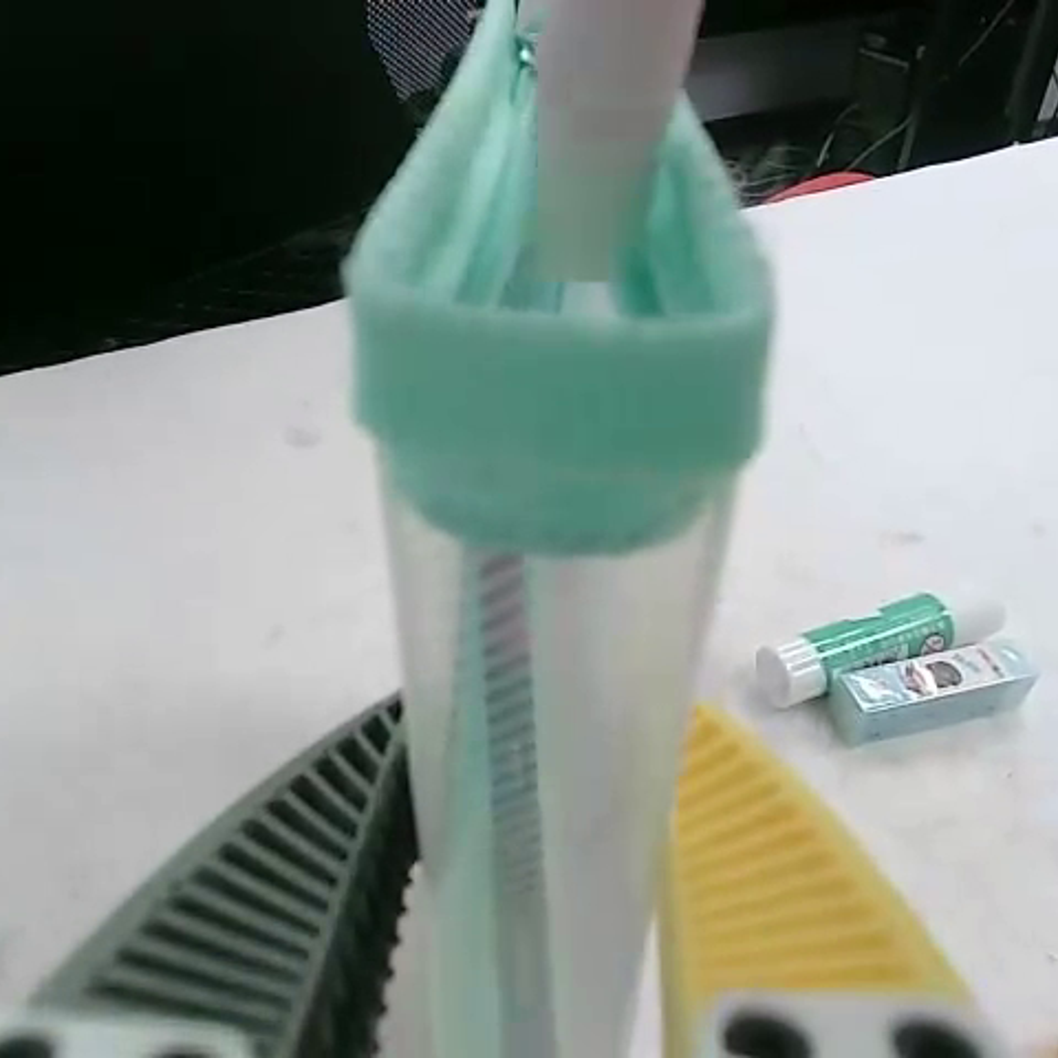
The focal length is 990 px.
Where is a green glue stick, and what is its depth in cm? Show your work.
Pixel: (915, 627)
Edges: (760, 682), (993, 601)
Apparent size = √((993 - 760)² + (682 - 601)²) = 247 px
Real size ≈ 8.2 cm
Distance from the camera = focal length × real size / apparent size = 990 × 8.2 / 247 = 32.9 cm
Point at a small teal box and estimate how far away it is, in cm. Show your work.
Pixel: (946, 688)
Edges: (831, 714), (1035, 668)
Apparent size = √((1035 - 831)² + (714 - 668)²) = 209 px
Real size ≈ 6.1 cm
Distance from the camera = focal length × real size / apparent size = 990 × 6.1 / 209 = 28.9 cm
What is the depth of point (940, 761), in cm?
29.3
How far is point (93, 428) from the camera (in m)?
0.428
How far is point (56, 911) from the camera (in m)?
0.265
